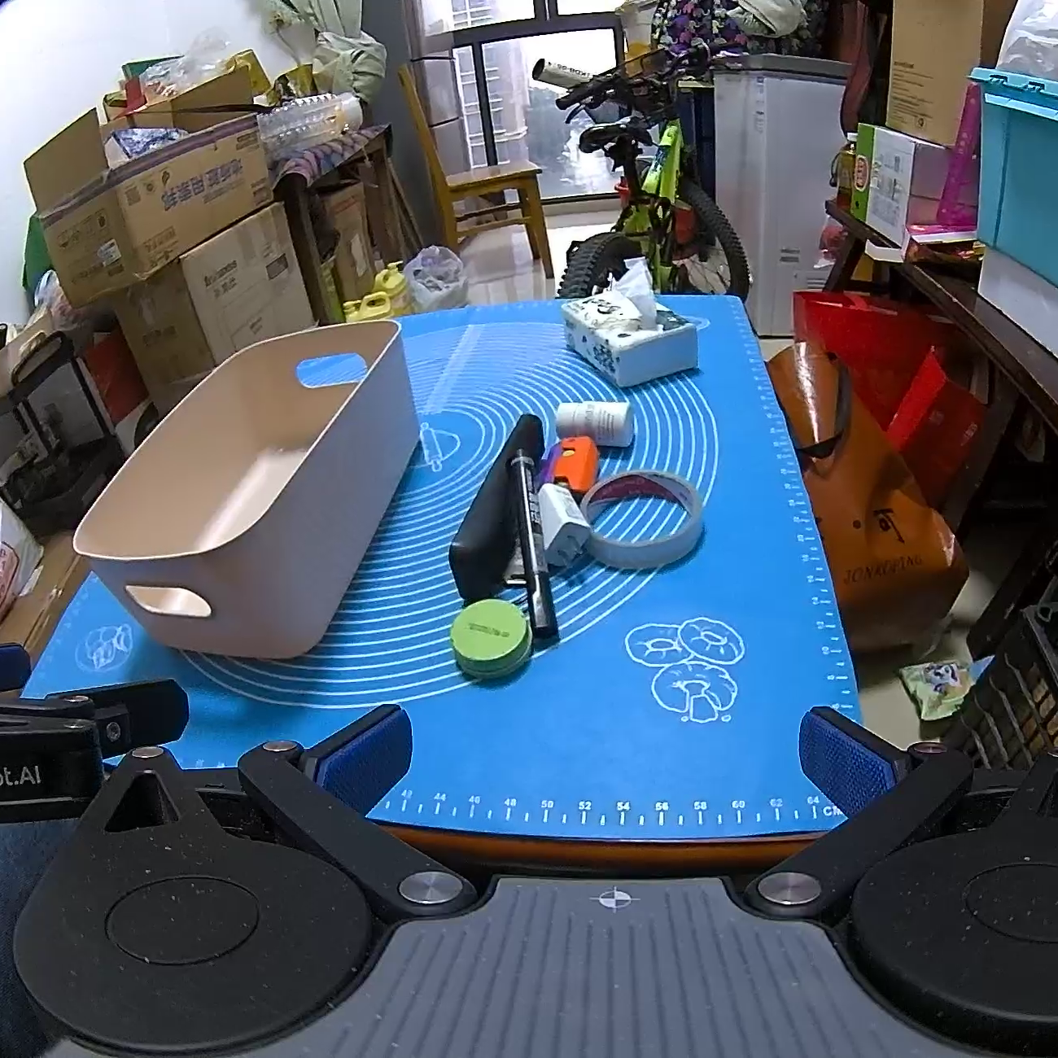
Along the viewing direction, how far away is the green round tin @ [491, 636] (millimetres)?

Approximately 353 mm.

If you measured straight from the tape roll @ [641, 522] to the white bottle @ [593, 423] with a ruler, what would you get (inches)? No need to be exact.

About 4 in.

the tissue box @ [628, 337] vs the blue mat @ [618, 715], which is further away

The tissue box is deeper.

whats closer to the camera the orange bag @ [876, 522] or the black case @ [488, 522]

The black case is in front.

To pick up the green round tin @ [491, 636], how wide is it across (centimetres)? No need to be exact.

That'd be about 5 cm.

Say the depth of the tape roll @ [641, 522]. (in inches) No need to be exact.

Around 17 in.

